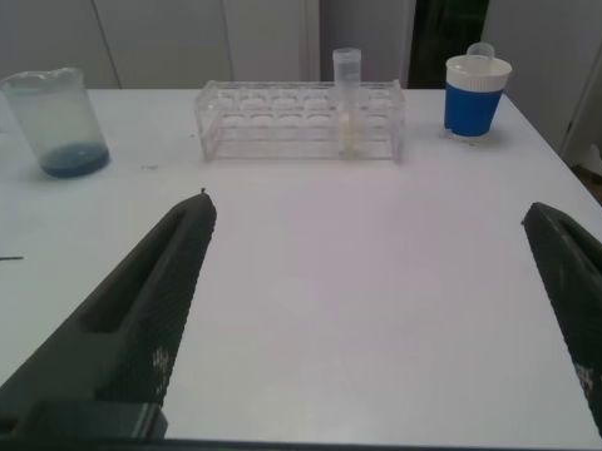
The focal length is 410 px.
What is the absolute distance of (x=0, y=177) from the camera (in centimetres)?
50.4

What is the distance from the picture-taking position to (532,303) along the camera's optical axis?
0.305 metres

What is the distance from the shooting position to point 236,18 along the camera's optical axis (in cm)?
127.5

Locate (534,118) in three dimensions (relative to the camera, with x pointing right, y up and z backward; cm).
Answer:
(91.3, 41.9, -151.2)

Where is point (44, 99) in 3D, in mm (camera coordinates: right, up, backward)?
(-258, 128, -435)

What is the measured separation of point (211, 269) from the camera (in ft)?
1.178

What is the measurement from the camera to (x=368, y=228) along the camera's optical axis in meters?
0.389

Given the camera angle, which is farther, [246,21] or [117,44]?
[117,44]

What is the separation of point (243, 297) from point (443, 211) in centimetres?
21.5

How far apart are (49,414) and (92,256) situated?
0.349 m

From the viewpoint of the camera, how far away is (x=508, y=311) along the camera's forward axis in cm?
30.1

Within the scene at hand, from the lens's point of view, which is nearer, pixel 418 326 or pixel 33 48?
pixel 418 326

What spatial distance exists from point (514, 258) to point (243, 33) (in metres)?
1.185

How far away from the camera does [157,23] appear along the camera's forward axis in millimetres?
1336

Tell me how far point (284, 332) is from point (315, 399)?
0.057 meters

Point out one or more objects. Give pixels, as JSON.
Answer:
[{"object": "transparent plastic rack", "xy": [301, 122]}]

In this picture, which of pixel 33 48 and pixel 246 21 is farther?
pixel 33 48

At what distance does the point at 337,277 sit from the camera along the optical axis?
0.342 m
